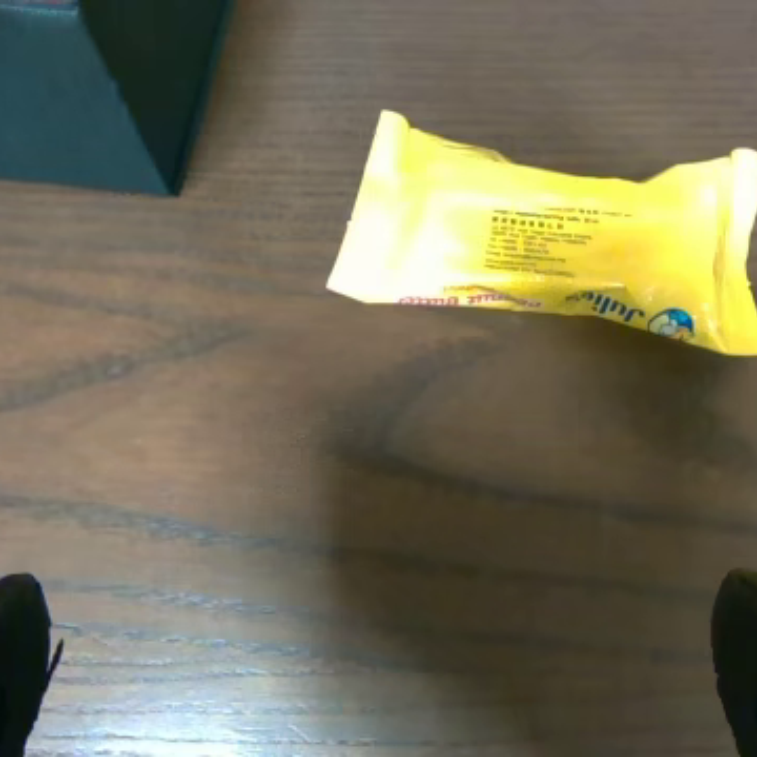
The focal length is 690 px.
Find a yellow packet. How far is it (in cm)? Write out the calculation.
Pixel: (482, 232)
Edge pixels: (357, 197), (747, 252)
Size in the image = √((747 − 357)² + (252 − 197)²) = 394 px
Real size ≈ 11.9 cm
Distance from the camera = focal length × real size / size in the image = 690 × 11.9 / 394 = 20.8 cm
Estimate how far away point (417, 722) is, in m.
0.18
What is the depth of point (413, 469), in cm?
20.2
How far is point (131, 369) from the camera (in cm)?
21.4
